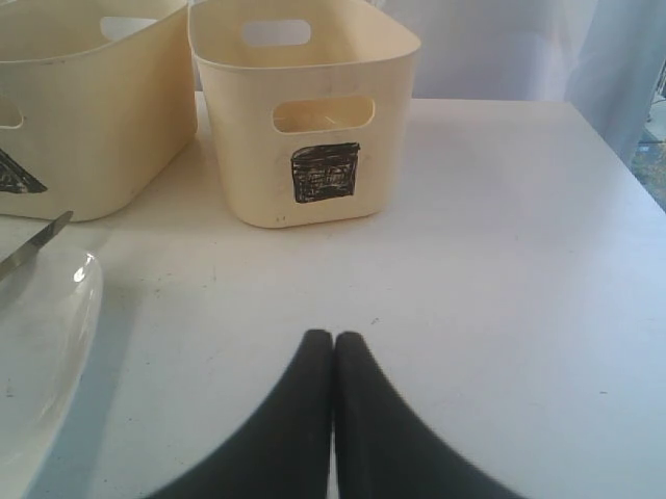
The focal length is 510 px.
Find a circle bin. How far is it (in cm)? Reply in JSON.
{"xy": [308, 78], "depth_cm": 36.5}
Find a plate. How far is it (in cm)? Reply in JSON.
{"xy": [52, 296], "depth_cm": 37.4}
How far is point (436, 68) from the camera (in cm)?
75.0
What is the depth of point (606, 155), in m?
0.561
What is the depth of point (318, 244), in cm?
43.6
